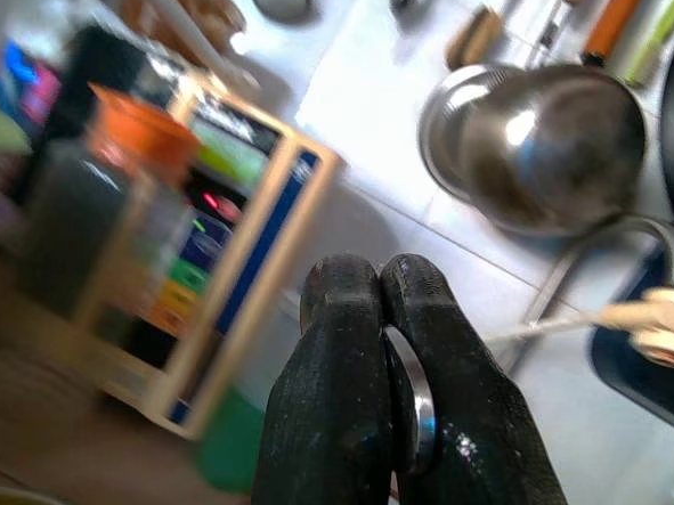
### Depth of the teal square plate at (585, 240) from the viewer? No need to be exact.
This image doesn't seem to have a teal square plate in it.

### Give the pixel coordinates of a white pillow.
This image doesn't seem to have a white pillow in it.

### Tell me how far it is between the spot at pixel (97, 34) and the spot at pixel (502, 135). No need to be exact.
About 36 cm.

